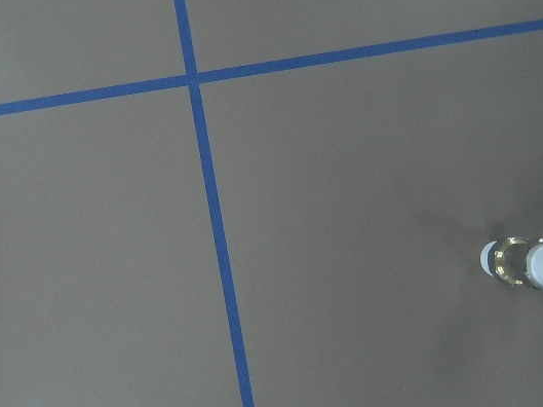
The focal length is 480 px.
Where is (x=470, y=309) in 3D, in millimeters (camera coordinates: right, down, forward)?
(183, 98, 444)

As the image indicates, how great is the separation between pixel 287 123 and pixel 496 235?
8.63 inches

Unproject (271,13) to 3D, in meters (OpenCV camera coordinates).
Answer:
(0.000, -0.174, 0.439)

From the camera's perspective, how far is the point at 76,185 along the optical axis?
42.2 cm

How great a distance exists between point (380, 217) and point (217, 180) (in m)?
0.153

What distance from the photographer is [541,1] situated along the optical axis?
1.501 feet

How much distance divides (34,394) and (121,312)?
0.104 metres

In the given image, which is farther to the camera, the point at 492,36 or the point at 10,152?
the point at 492,36

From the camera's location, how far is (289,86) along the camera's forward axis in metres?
0.438

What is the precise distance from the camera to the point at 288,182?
0.436m

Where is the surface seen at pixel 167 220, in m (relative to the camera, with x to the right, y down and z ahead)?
(-0.093, 0.015, 0.427)

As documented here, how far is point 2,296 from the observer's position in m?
0.414

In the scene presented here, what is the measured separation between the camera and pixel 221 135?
1.418ft

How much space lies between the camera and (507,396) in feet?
1.458

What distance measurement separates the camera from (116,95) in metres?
0.426

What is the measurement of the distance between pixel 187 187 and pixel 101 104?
108 mm

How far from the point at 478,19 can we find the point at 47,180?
0.424 meters

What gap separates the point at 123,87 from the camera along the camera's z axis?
427mm

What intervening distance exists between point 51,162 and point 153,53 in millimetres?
134

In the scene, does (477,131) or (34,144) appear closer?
(34,144)
